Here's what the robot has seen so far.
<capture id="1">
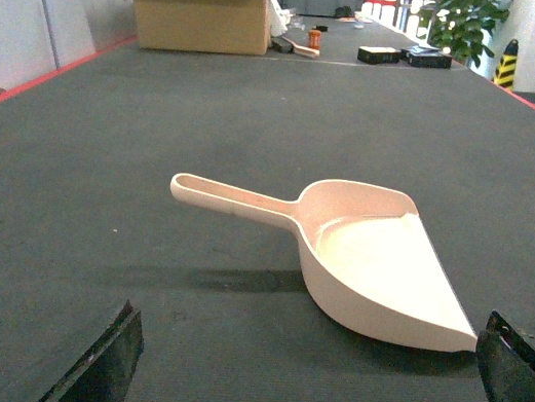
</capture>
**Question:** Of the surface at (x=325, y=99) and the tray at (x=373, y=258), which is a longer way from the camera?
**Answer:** The surface at (x=325, y=99)

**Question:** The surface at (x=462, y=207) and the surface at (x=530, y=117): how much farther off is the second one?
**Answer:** 380 mm

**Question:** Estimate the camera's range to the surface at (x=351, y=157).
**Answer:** 699 mm

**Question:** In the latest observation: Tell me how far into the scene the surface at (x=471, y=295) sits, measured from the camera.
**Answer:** 389 mm

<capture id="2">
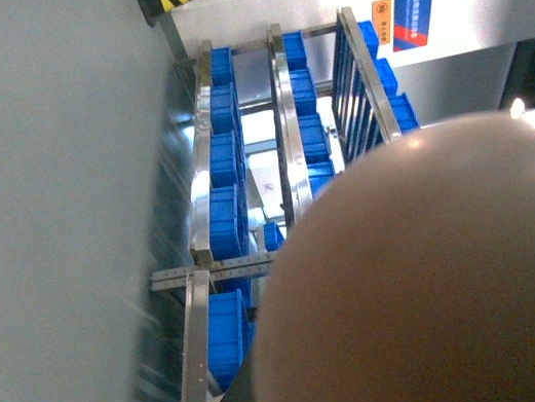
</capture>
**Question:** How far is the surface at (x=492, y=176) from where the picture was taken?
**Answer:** 64 mm

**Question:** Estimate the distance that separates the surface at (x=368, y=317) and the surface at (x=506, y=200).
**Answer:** 28 mm

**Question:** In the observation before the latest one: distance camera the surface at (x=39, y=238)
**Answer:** 458 mm

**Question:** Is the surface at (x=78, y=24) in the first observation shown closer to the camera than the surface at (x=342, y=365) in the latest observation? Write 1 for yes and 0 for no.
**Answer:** 0

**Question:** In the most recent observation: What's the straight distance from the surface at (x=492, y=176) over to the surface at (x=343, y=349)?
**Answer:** 36 mm

